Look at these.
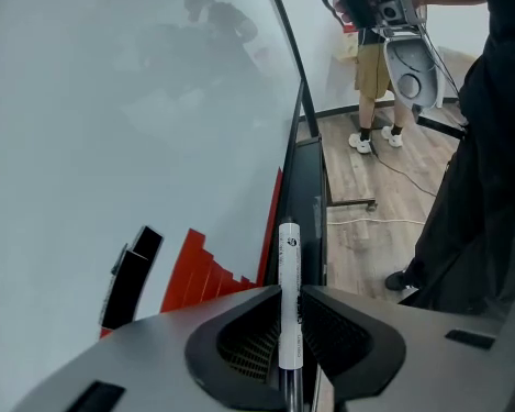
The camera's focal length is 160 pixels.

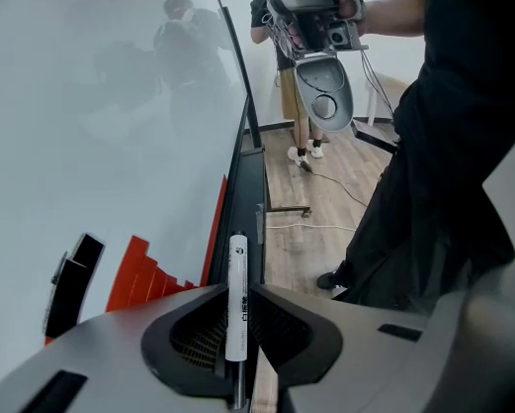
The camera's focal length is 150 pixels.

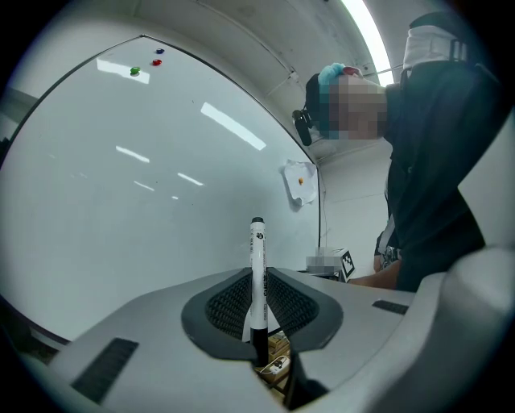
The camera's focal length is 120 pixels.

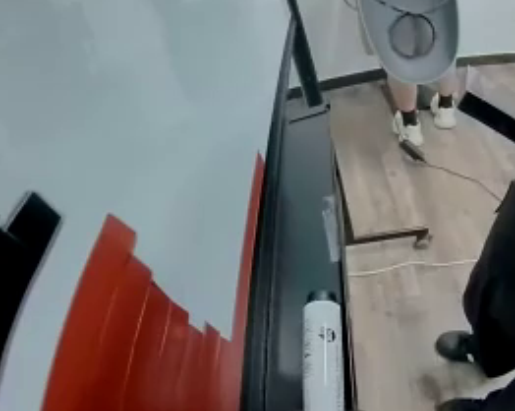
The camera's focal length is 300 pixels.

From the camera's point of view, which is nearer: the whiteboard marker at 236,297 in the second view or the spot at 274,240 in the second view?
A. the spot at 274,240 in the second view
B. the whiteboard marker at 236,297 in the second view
B. the whiteboard marker at 236,297 in the second view
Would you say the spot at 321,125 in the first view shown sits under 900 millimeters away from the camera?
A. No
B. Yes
A. No
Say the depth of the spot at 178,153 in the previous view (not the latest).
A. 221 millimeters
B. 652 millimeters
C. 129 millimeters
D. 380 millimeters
A. 221 millimeters
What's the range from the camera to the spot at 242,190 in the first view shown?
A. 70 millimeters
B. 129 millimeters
B. 129 millimeters
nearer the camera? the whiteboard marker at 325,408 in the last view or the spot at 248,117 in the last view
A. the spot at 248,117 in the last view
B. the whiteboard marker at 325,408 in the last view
B. the whiteboard marker at 325,408 in the last view
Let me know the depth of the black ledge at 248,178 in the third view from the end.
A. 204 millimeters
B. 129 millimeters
A. 204 millimeters
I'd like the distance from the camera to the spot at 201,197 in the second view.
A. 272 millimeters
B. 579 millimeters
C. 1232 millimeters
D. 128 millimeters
D. 128 millimeters
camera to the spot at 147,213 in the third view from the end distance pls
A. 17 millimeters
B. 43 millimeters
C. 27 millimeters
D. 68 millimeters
D. 68 millimeters
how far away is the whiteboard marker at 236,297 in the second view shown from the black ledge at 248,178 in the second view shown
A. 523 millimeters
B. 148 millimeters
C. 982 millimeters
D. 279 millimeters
B. 148 millimeters
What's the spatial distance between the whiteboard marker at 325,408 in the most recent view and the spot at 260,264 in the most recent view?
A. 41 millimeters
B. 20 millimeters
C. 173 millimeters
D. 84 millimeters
D. 84 millimeters
